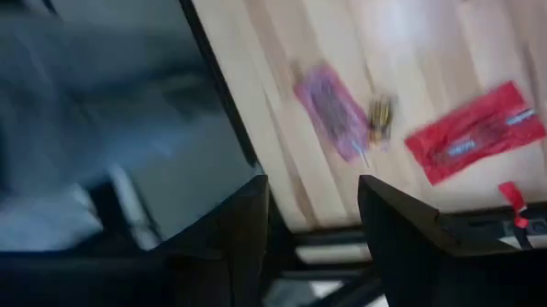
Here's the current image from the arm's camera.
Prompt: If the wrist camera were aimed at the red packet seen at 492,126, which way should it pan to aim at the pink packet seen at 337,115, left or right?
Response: Left.

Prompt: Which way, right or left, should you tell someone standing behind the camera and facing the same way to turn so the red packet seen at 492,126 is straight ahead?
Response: Right.

